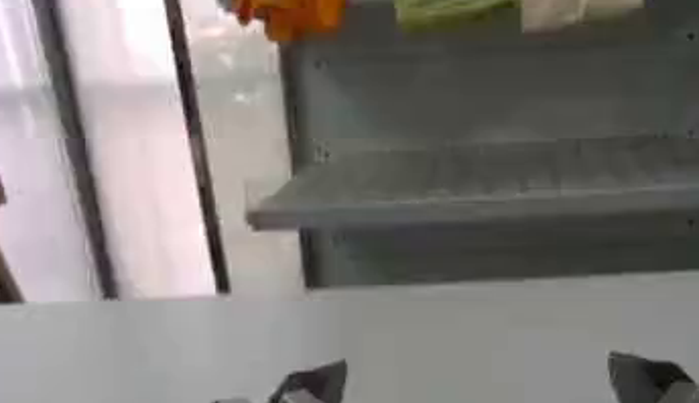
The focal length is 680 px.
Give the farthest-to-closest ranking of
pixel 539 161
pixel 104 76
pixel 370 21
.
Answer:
pixel 104 76
pixel 370 21
pixel 539 161

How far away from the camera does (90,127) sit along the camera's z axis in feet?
6.360

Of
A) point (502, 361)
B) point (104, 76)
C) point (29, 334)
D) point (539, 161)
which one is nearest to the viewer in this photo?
point (502, 361)

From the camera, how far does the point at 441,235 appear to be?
1490 millimetres

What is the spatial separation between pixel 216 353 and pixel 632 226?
1.117 m

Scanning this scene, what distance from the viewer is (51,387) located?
20.00 inches

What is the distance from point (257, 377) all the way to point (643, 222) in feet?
3.737

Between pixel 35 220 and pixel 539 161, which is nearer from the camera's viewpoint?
pixel 539 161

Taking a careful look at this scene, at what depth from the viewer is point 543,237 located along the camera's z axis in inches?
56.45

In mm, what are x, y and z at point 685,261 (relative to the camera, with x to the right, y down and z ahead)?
(735, 130, 1373)

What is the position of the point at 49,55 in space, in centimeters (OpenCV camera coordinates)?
(-75.8, -37.0, 190.4)

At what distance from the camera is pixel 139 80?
1.867 meters

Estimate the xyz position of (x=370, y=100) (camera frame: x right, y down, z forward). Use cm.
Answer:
(5.1, -21.6, 148.3)

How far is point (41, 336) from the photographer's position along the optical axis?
603 millimetres

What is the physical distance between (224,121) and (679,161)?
113.3 cm

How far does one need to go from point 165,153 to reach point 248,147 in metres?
0.241

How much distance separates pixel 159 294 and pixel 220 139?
19.59 inches

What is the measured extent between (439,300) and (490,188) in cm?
62.2

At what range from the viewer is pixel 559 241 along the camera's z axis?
4.685 ft

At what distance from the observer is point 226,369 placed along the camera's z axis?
494mm

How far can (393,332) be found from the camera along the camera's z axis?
1.681ft

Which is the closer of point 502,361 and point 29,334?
point 502,361

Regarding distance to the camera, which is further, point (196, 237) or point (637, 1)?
point (196, 237)
